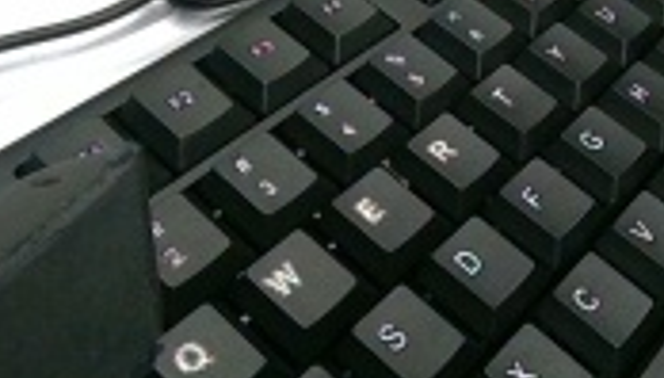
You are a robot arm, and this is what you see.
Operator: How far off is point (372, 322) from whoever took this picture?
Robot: Approximately 0.133 meters.
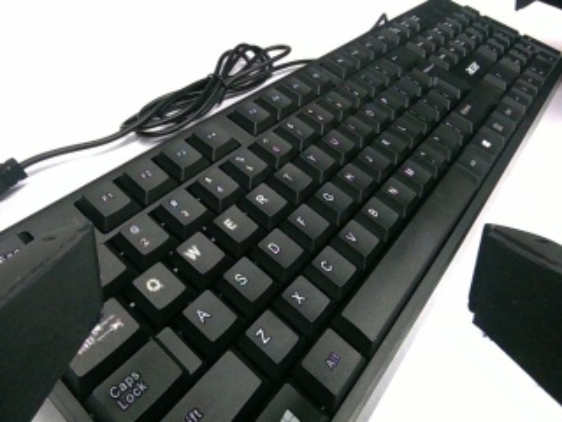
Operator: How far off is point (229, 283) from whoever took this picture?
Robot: Approximately 0.132 meters.
